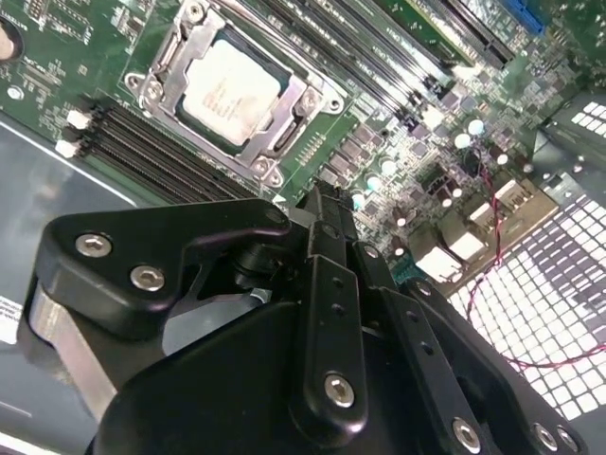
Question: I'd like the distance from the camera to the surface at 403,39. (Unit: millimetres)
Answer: 182

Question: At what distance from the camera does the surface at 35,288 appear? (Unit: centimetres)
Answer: 7.0

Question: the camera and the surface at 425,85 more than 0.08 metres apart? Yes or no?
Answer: yes

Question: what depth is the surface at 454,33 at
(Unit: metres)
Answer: 0.177

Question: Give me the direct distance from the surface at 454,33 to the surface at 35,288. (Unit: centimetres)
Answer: 19.3

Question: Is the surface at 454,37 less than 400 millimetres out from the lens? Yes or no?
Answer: yes

